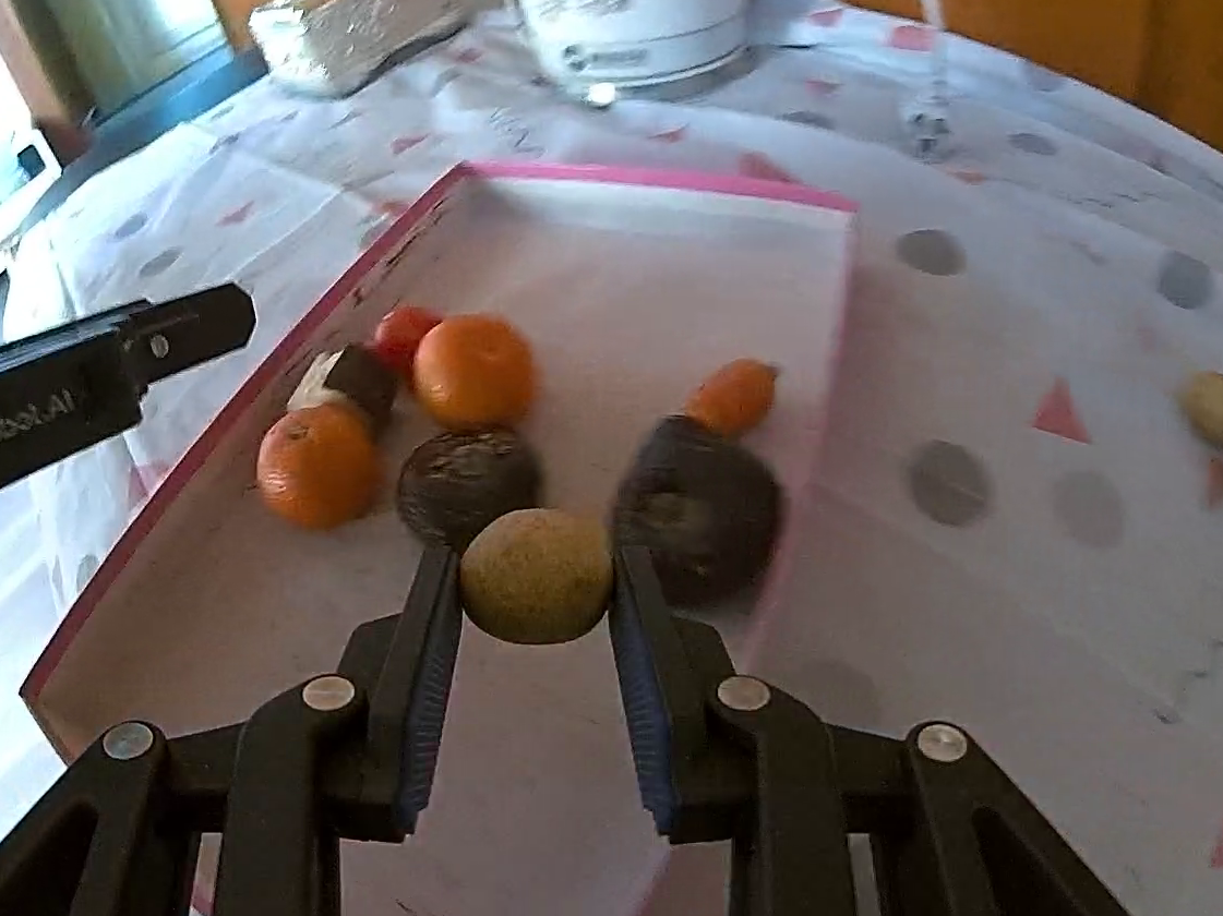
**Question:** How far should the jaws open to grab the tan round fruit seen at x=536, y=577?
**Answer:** 1 inch

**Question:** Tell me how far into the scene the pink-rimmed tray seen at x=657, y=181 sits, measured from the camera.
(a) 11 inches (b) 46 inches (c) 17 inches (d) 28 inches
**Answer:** (a)

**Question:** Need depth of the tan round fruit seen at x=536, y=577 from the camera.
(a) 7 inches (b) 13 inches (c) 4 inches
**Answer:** (c)

